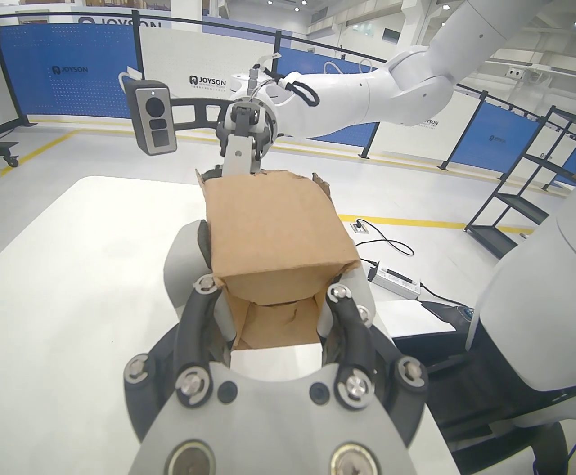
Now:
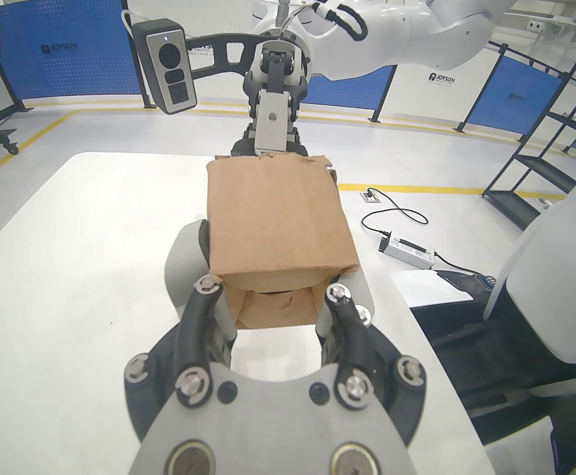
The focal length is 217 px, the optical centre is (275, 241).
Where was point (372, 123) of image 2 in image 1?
[362, 159]
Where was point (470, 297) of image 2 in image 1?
[453, 328]
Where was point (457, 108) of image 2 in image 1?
[441, 147]
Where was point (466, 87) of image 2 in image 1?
[448, 129]
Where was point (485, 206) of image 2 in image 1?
[467, 239]
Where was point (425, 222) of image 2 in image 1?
[412, 253]
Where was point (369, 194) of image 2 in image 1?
[358, 225]
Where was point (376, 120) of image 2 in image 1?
[365, 156]
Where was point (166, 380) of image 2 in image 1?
on the gripper
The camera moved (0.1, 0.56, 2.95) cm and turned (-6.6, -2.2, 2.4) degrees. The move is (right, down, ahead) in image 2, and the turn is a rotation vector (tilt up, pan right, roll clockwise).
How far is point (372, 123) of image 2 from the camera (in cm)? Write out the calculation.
Same point in image 1: (362, 159)
Lens distortion: small
Without the rotation = (362, 159) rotated by (6.6, 2.2, -2.4) degrees = (373, 123)
Disparity in x = 373 - 372 = 1 px, too small to triangulate
Estimated depth ≈ 280.4 cm
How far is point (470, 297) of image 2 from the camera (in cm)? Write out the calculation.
Same point in image 1: (453, 328)
Lens distortion: too large to triangulate
Estimated depth ≈ 60.6 cm
